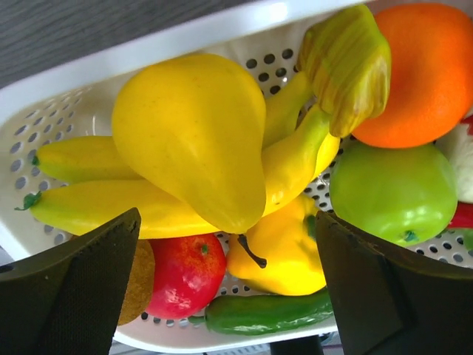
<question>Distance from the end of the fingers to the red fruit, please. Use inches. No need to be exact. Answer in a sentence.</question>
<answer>The distance separating the red fruit from the fingertips is 3 inches.</answer>
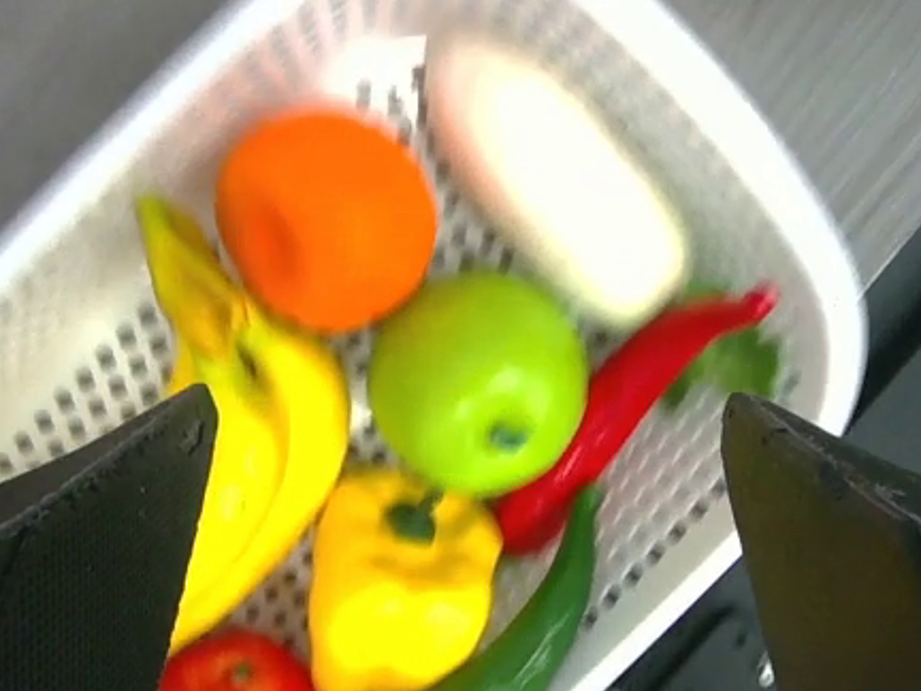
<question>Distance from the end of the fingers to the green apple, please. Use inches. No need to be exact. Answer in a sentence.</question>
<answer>The distance separating the green apple from the fingertips is 5 inches.</answer>
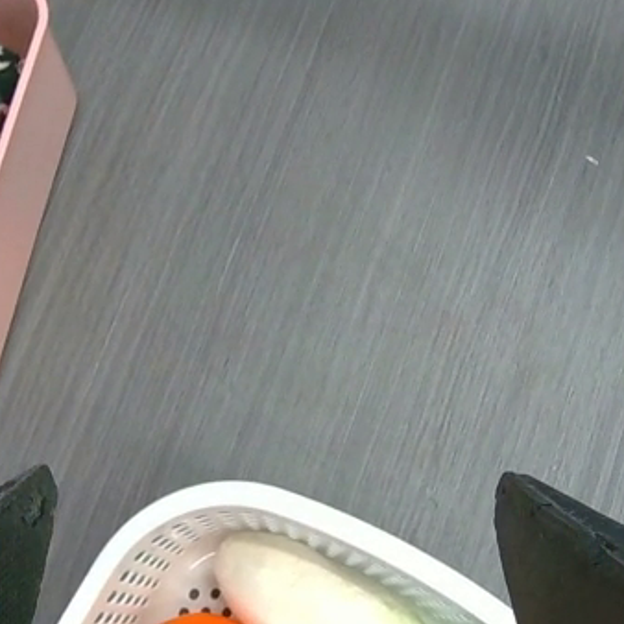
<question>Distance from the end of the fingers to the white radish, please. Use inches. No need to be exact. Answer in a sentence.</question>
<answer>The distance separating the white radish from the fingertips is 9 inches.</answer>
